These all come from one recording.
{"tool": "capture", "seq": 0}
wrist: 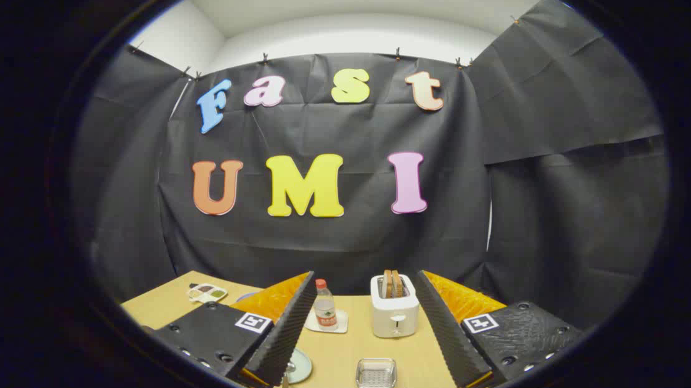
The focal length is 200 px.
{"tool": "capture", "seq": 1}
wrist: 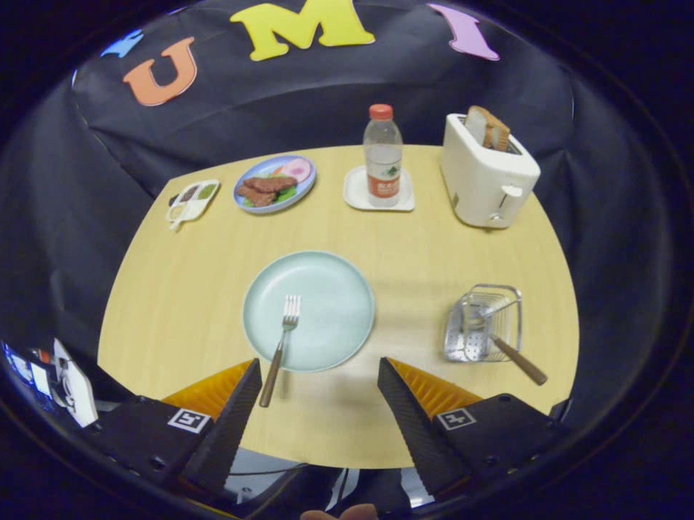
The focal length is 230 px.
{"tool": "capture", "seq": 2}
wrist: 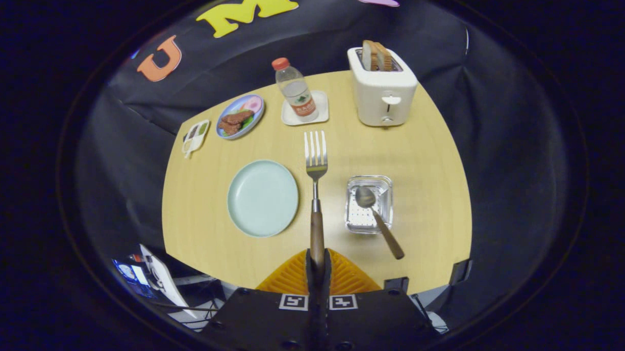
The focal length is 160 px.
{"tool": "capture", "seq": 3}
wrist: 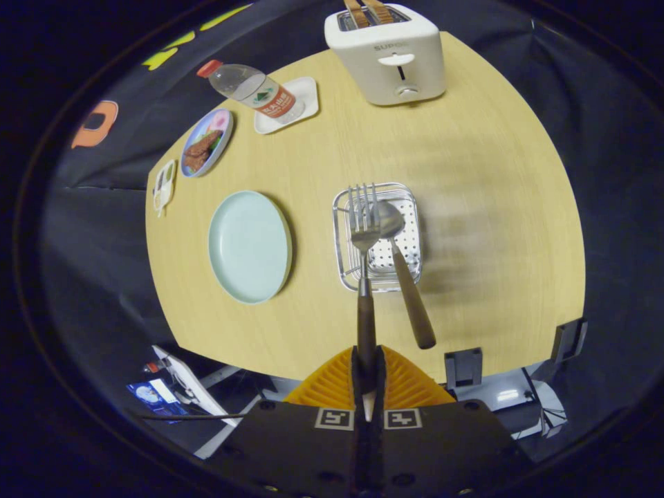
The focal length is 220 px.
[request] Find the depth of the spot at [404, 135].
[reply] approximately 9.9 inches
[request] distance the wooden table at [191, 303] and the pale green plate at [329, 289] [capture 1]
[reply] approximately 10.5 inches
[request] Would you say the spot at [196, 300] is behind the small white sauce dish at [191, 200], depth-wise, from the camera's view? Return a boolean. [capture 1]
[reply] false
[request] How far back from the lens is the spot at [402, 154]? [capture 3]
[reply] approximately 10.1 inches
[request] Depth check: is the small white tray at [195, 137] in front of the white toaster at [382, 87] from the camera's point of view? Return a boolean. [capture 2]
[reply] false
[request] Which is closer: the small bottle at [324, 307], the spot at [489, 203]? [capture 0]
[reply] the small bottle at [324, 307]
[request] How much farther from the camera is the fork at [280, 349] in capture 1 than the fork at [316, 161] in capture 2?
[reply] 3.9 inches
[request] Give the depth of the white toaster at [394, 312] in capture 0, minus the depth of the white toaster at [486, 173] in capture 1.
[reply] 4.7 inches
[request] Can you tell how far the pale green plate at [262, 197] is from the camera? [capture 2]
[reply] approximately 15.0 inches
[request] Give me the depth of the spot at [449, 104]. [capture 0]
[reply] approximately 32.5 inches
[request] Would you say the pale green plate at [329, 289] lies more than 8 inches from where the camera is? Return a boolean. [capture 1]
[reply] true
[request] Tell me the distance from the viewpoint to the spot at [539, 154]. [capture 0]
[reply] approximately 17.6 inches
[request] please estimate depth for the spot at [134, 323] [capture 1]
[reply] approximately 13.4 inches
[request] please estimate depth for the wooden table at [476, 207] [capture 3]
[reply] approximately 8.7 inches
